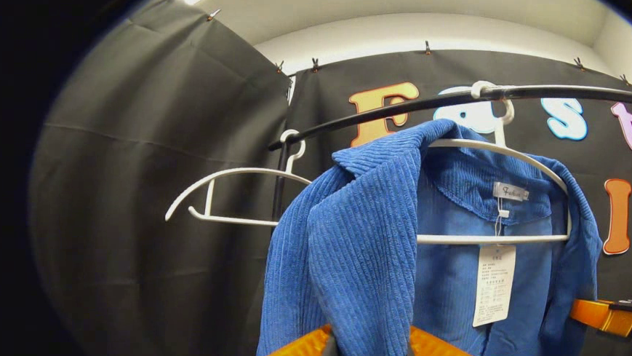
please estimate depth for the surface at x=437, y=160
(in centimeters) Looks like 18.8 centimeters.
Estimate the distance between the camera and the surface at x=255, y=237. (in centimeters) Its depth is about 80.0 centimeters.
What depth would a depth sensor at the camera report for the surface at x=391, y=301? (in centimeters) 9.1 centimeters from the camera.
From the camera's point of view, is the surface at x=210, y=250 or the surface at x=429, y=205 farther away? The surface at x=210, y=250, I'd say.
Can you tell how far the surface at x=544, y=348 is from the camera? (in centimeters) 10.1 centimeters or so.
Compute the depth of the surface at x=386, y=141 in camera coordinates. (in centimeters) Looks like 14.3 centimeters.
